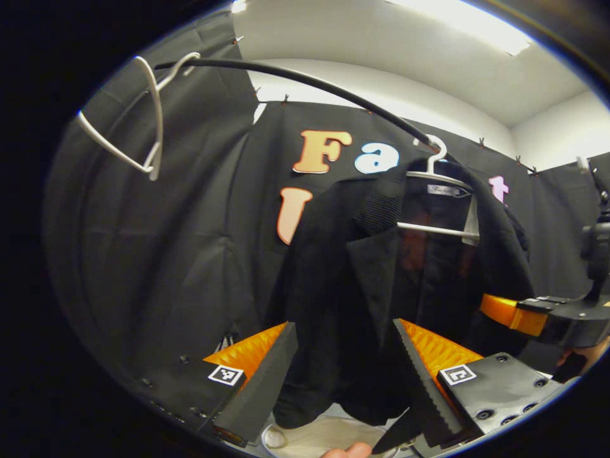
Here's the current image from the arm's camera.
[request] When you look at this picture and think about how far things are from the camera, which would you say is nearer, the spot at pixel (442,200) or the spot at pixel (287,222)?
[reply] spot at pixel (442,200)
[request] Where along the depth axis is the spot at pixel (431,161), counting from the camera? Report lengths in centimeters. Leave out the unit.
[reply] 25.0
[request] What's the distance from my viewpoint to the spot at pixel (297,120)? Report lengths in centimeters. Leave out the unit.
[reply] 104.7
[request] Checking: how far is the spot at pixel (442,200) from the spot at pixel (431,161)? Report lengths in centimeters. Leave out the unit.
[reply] 7.1
